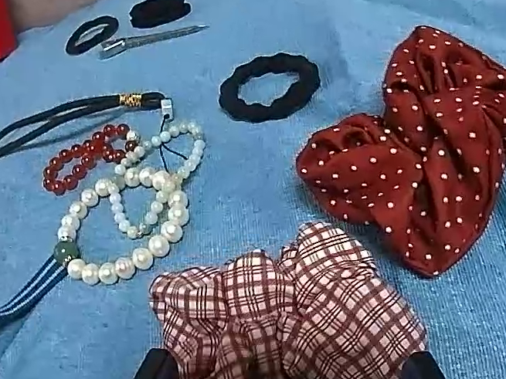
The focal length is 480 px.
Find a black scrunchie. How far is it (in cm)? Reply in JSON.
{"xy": [281, 63], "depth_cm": 25.7}
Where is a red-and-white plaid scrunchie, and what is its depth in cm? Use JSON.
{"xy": [311, 324], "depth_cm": 12.7}
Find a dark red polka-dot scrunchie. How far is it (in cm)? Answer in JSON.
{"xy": [419, 171], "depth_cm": 15.6}
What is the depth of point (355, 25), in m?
0.27
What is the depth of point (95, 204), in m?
0.23
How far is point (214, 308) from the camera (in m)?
0.14
